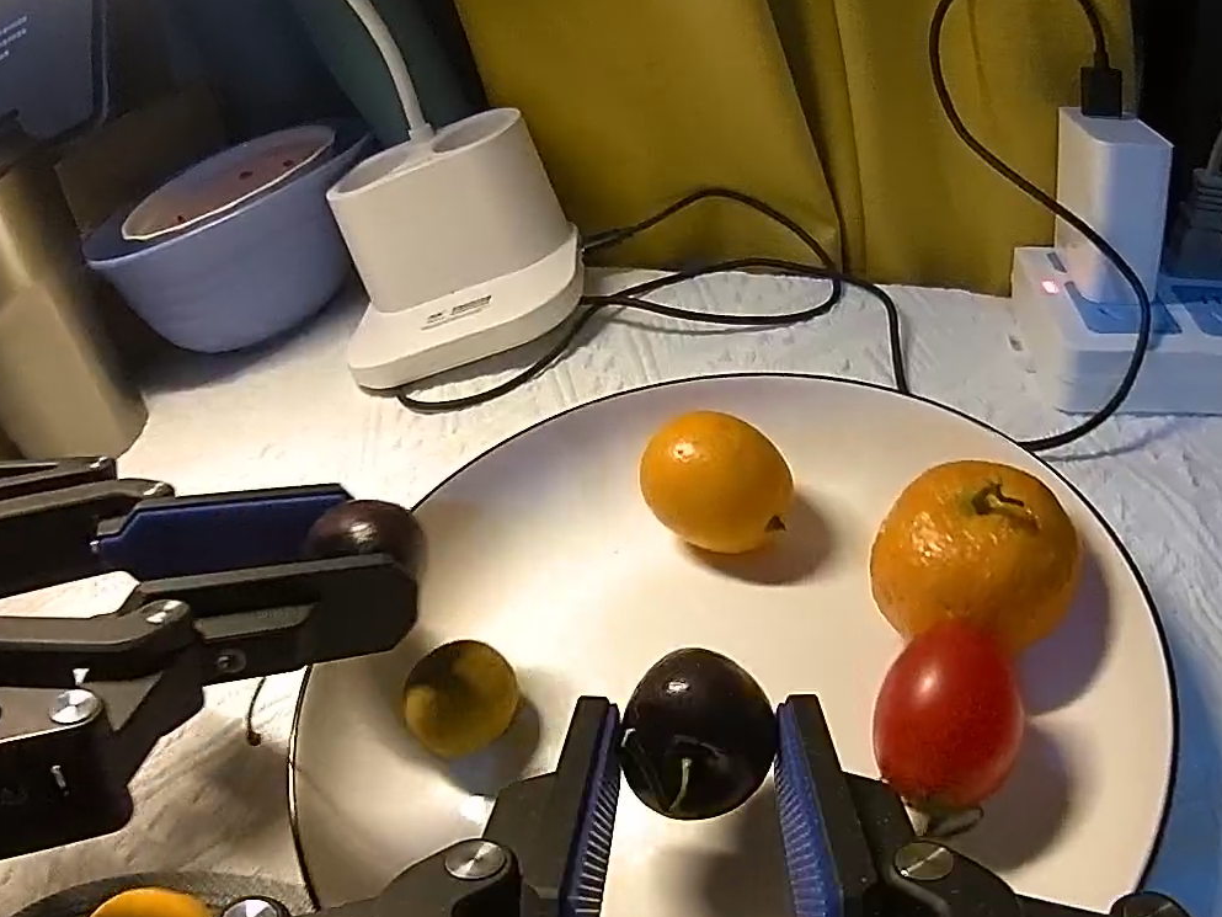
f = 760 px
Would shifting the dark glossy cherry @ 700,730 a little to the left in the picture bring it closer to the yellow-olive fruit @ 460,699 there?
Answer: yes
Sweeping your eyes across the image from left to right, which do you reach first, the yellow-olive fruit @ 460,699 or the red tomato @ 949,718?
Answer: the yellow-olive fruit
If the dark glossy cherry @ 700,730 and the bright orange citrus swapped places, would the dark glossy cherry @ 700,730 look bigger to the camera afterward?
Answer: no
If this photo were mirrored left-to-right, would the bright orange citrus then appear to the left of the duller orange mandarin @ 974,552?
Answer: no
A person stands in front of the camera, facing it. Which of their hands, left or right, is nearer to the red tomato @ 949,718?
Answer: left
